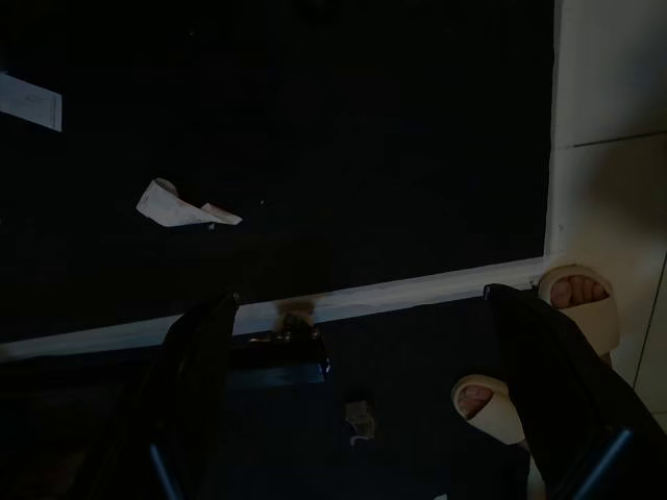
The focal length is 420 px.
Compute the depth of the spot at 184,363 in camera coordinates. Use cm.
7.9 cm

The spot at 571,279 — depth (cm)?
77.0 cm

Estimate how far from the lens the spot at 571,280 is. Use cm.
77.0 cm

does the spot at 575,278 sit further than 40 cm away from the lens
yes

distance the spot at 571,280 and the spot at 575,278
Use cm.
0.8 cm

